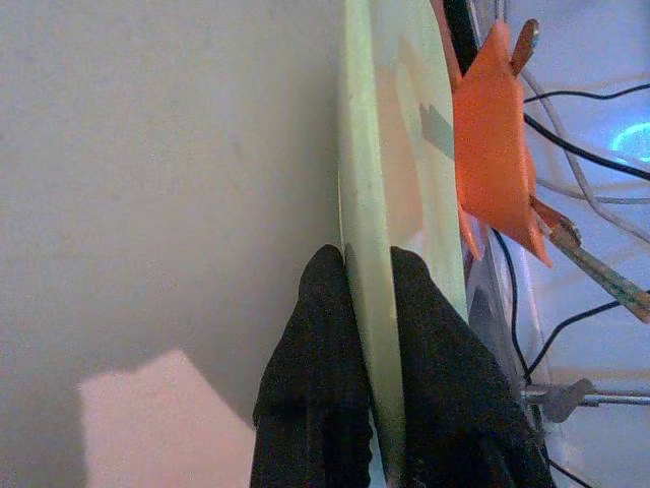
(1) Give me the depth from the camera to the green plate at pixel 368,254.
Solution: 71 mm.
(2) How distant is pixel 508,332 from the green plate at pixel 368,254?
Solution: 507 mm.
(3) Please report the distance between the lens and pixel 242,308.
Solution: 109 mm.
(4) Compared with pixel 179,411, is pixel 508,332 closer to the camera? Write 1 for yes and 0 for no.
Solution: 0
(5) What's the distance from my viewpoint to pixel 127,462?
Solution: 82 mm.
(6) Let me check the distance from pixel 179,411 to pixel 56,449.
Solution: 24 mm.
